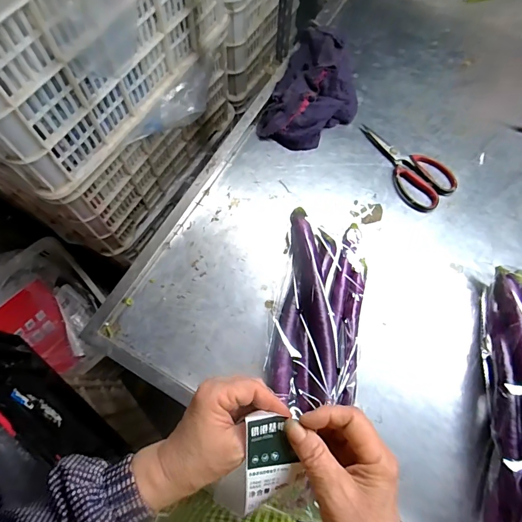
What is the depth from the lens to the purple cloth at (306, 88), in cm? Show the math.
Edge pixels: (342, 40), (287, 148)
True size across the line of sight ≈ 21.8 cm
Apparent size = sqrt((342 - 287)^2 + (148 - 40)^2) = 121 px
Focal length ≈ 360 px
Depth = focal length * true size / apparent size = 360 * 21.8 / 121 = 64.9 cm
